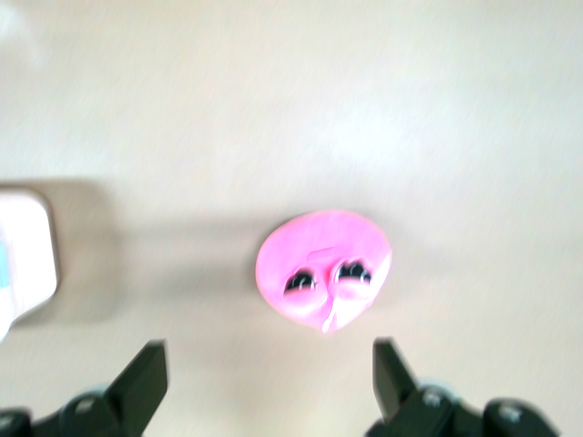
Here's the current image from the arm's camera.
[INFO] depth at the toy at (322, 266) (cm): 44.5
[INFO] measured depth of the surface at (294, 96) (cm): 55.5
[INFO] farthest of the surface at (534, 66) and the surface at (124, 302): surface at (124, 302)
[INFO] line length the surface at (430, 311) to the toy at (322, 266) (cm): 25.9
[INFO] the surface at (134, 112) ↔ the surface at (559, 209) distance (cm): 70.2
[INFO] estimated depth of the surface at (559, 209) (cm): 55.6
